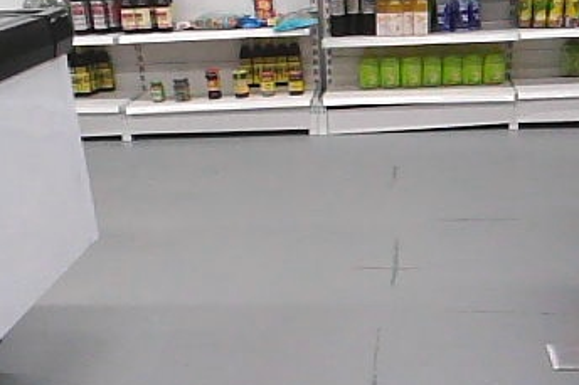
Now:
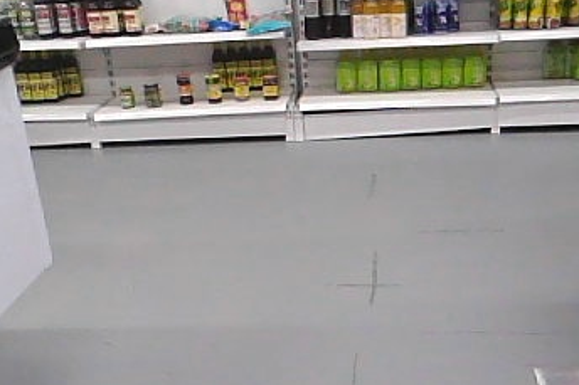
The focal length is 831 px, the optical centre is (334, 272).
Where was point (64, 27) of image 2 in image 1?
[98, 24]
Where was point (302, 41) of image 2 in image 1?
[327, 38]
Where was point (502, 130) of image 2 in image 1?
[520, 126]
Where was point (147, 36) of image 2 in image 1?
[178, 32]
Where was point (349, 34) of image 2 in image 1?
[372, 32]
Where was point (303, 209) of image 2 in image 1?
[327, 198]
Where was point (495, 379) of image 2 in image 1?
[510, 353]
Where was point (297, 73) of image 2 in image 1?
[321, 69]
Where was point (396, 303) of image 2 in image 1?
[416, 284]
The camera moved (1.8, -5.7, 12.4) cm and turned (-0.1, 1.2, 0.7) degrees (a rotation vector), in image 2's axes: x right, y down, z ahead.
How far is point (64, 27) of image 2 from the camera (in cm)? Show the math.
Same point in image 1: (98, 24)
Lens distortion: small
Corrected for the turn = (98, 24) rotated by (0.1, -1.2, -0.7) degrees = (76, 24)
Shift in x = 76 - 64 = 12 px
Pixels from centre = 76 - 334 = -258 px
Depth = (focal length * move right - pixels from centre * move ahead) / shift = (831 * 1.8 - (-258) * 12.4) / 12 = (1495.8 - (-3199.2)) / 12 = 4695 / 12 = 391.2 cm
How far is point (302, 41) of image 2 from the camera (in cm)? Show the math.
Same point in image 1: (327, 38)
Lens distortion: small
Corrected for the turn = (327, 38) rotated by (0.1, -1.2, -0.7) degrees = (307, 37)
Shift in x = 307 - 302 = 5 px, too small to triangulate
Depth: about 379.8 cm
